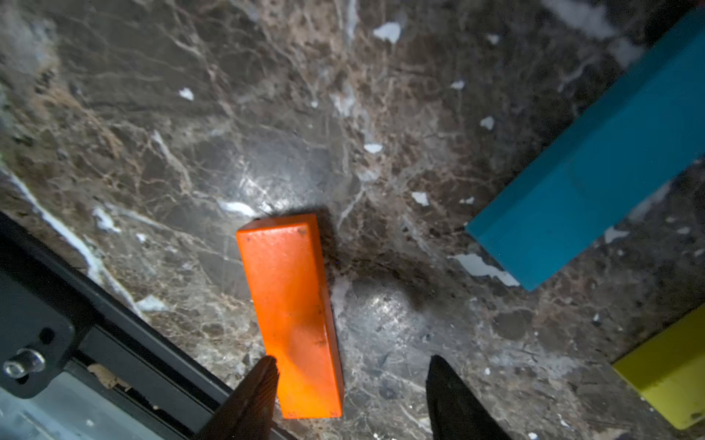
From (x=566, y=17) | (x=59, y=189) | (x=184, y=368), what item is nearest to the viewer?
(x=566, y=17)

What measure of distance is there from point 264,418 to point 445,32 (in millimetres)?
124

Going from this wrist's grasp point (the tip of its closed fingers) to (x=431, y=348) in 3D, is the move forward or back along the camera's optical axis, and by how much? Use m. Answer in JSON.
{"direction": "forward", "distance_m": 0.021}

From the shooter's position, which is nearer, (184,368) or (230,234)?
(230,234)

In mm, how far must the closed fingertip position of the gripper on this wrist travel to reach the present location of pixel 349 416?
58

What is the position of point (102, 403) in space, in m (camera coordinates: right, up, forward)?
(-0.141, -0.096, 0.141)

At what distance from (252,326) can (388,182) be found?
9.1cm

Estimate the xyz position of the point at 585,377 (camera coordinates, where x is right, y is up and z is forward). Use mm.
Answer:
(112, -68, 116)

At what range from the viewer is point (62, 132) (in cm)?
10.1

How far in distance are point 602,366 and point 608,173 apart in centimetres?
9.3

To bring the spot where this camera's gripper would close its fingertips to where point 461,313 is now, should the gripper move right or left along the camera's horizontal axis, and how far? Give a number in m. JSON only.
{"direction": "right", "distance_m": 0.050}

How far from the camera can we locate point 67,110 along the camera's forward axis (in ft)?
0.322

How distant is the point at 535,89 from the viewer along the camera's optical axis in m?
0.086

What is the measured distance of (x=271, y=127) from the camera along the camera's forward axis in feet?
0.312

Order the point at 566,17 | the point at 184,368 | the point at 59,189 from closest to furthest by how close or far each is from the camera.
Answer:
the point at 566,17, the point at 59,189, the point at 184,368

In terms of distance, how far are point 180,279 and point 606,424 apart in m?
0.220

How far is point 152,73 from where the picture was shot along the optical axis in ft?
0.303

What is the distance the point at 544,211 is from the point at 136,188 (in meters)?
0.157

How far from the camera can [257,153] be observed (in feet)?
0.322

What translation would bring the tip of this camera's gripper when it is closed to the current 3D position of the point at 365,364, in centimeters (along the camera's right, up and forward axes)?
(0.7, -1.4, 2.6)

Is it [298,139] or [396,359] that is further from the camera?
[396,359]

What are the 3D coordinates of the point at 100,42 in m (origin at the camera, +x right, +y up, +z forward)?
(-0.092, 0.062, 0.091)

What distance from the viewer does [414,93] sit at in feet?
0.291

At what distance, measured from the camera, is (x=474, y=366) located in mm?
118

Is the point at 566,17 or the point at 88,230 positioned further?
the point at 88,230

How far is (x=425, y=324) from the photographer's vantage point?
0.371 ft

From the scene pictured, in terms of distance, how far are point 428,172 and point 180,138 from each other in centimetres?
9.9
